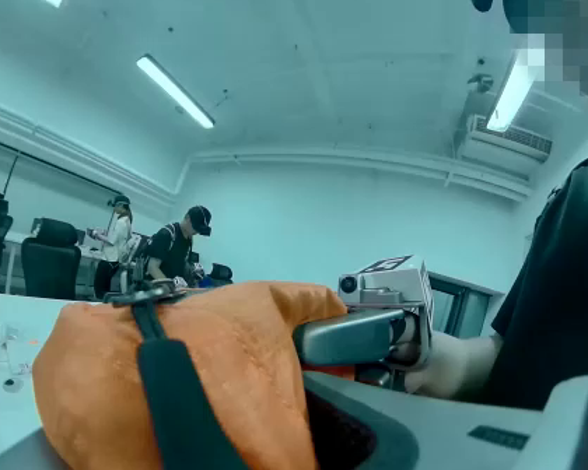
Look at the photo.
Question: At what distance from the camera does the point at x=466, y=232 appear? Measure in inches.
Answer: 85.3

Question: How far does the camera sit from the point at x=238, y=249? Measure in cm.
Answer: 281.5

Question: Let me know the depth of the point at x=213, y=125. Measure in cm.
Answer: 242.8

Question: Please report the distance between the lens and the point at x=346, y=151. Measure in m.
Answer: 2.525

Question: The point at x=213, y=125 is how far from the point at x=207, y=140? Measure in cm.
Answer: 97.3

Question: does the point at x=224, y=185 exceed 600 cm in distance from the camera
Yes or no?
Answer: no

